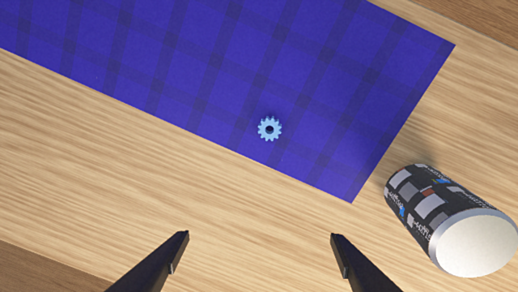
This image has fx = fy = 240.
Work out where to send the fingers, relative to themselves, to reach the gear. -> 0.6cm to the right, 0.3cm up and 19.7cm forward, gripper frame.
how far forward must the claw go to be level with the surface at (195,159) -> 21.5cm from the fingertips.
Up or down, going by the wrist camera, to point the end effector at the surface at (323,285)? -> Go down to aim at the surface at (323,285).
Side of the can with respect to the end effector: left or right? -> Right, judging by the image.
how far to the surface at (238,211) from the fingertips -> Approximately 24.7cm.
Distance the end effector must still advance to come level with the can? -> Around 9.5cm forward.
